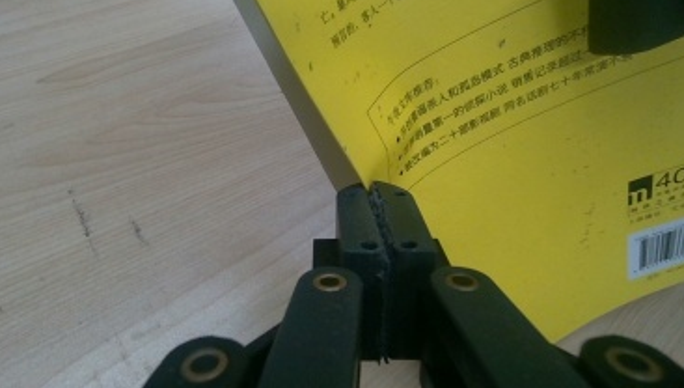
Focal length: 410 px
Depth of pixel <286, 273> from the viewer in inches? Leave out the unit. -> 8.1
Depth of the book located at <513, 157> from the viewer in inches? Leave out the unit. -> 5.7
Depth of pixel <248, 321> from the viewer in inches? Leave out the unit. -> 7.5
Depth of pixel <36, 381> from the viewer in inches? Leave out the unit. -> 6.4
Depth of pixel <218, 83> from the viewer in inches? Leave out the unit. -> 10.2
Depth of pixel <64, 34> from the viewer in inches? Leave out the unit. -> 10.0
